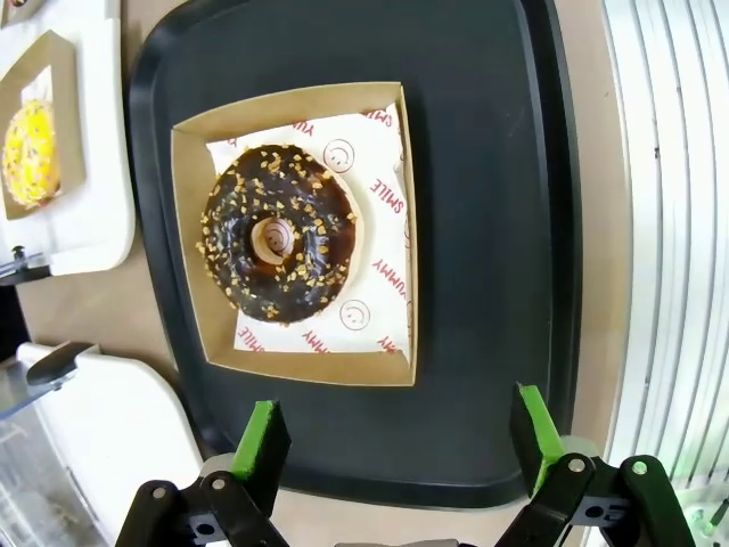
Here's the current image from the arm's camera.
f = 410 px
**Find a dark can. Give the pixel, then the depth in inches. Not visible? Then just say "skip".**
skip

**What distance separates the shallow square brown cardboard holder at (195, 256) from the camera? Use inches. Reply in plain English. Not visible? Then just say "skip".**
Relative to the camera, the shallow square brown cardboard holder at (195, 256) sits at a depth of 9.1in.

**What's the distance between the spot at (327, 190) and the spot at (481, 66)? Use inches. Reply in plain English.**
distance from the spot at (327, 190) to the spot at (481, 66) is roughly 4.0in

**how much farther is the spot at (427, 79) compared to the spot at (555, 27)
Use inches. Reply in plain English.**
The camera's distance to the spot at (427, 79) is greater than its distance to the spot at (555, 27) by 1.5in.

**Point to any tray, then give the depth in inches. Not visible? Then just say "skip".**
(478, 228), 8.3in

